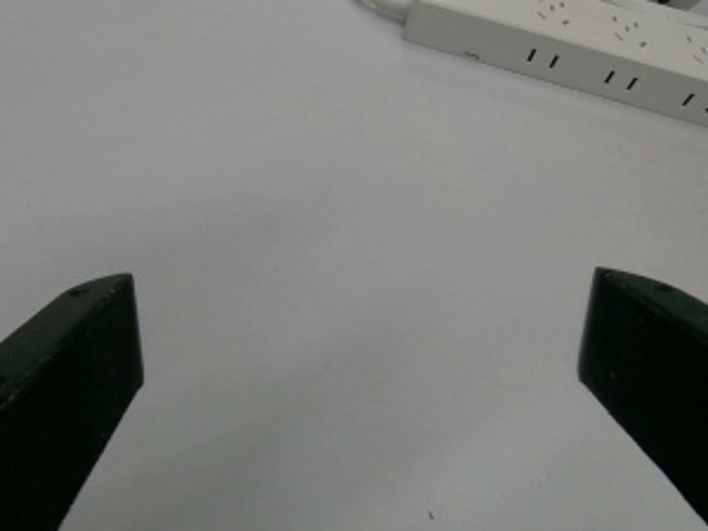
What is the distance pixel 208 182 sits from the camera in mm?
199

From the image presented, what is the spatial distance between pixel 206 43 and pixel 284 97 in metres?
0.06

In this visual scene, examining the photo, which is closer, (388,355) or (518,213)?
(388,355)

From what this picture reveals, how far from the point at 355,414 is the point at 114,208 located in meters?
0.11

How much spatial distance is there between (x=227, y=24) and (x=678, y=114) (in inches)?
10.05

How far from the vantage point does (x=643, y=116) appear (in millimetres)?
299

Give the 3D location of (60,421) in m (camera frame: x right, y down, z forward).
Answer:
(-0.041, 0.022, 0.067)

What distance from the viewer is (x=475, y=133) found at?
25.6 centimetres

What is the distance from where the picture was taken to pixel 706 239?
24.4 cm

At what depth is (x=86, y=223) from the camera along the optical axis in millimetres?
175

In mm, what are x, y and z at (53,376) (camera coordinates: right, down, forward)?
(-41, 15, 65)

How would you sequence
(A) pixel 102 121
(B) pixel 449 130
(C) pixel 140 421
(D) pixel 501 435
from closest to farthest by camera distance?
1. (C) pixel 140 421
2. (D) pixel 501 435
3. (A) pixel 102 121
4. (B) pixel 449 130

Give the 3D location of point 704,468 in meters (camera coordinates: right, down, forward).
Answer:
(0.048, 0.028, 0.075)

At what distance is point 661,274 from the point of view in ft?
0.73

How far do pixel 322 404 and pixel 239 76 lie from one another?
16.7 centimetres

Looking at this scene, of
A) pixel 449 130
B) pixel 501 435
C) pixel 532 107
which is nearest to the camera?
pixel 501 435

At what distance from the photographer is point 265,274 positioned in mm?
179

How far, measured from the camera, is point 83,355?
0.07m

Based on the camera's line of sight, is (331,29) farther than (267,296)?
Yes

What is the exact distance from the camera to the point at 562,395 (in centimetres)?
17.7

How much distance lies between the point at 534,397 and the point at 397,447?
52mm

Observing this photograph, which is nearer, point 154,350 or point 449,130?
point 154,350

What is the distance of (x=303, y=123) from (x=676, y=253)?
6.79 inches
